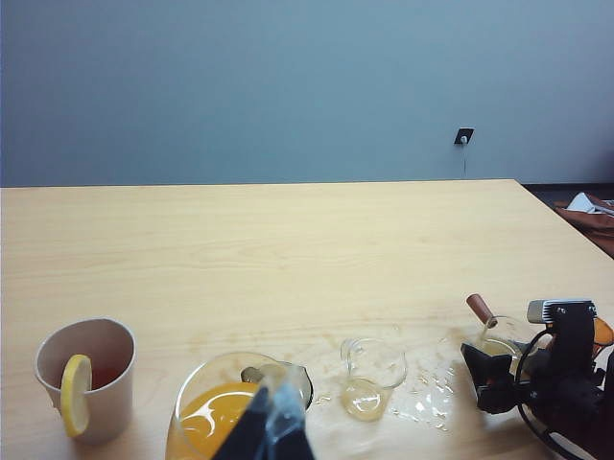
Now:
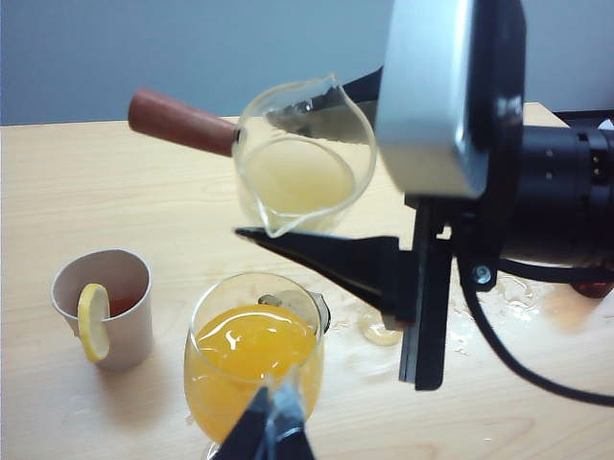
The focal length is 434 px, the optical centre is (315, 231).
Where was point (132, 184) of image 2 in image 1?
[123, 249]
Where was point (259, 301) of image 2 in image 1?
[242, 375]
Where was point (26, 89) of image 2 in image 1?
[24, 147]
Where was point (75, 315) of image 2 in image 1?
[57, 387]
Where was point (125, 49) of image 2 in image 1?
[125, 113]
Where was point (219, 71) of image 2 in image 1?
[214, 136]
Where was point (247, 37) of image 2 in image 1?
[243, 107]
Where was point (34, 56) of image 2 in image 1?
[35, 116]
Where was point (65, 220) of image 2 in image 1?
[53, 284]
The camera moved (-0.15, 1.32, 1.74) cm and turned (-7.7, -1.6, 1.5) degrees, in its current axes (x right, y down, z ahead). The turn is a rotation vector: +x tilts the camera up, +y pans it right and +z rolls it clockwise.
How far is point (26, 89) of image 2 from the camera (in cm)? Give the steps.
In image 1: (24, 147)
Lens distortion: small
Without the rotation = (24, 147) rotated by (7.7, 1.6, -1.5) degrees = (29, 94)
Disparity in y = 94 - 89 = 5 px, too small to triangulate
Estimated depth ~ 152.3 cm
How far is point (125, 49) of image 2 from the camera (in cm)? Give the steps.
In image 1: (125, 113)
Lens distortion: small
Without the rotation = (125, 113) rotated by (7.7, 1.6, -1.5) degrees = (127, 55)
Disparity in y = 55 - 49 = 6 px, too small to triangulate
Estimated depth ~ 154.3 cm
